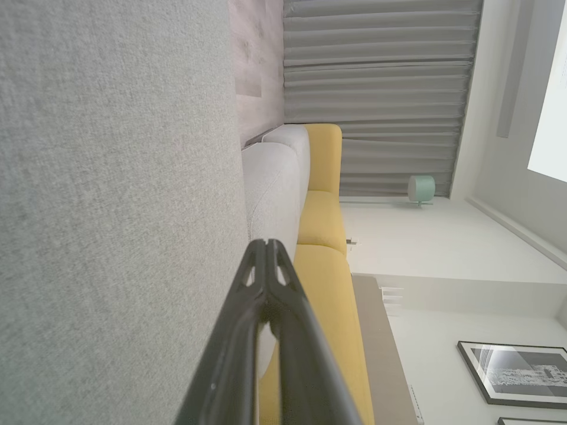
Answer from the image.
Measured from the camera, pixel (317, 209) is 238 centimeters away.
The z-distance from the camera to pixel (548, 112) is 260 centimeters.
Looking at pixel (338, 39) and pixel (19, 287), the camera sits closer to pixel (19, 287).
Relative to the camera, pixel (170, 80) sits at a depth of 20 centimeters.
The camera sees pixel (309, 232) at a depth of 195 centimeters.
